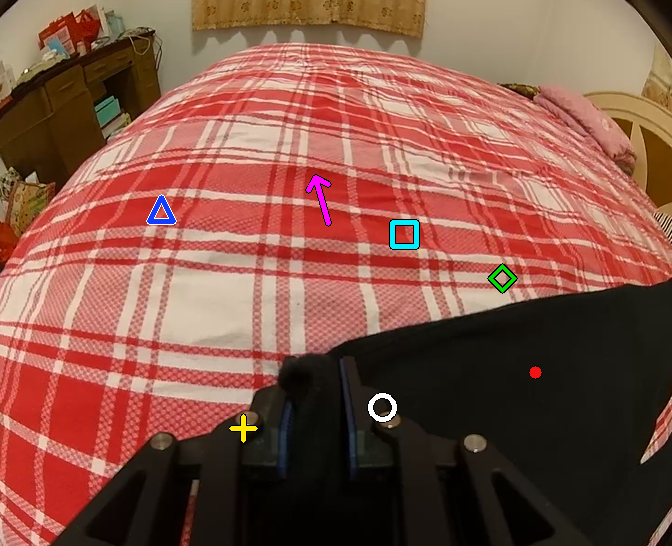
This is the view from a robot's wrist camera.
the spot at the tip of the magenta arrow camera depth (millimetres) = 194
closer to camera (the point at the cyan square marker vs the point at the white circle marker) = point at the white circle marker
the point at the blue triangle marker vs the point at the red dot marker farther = point at the blue triangle marker
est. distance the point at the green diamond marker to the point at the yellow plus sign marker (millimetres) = 179
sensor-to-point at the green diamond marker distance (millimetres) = 170
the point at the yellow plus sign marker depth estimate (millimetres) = 68
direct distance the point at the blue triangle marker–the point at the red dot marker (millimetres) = 241
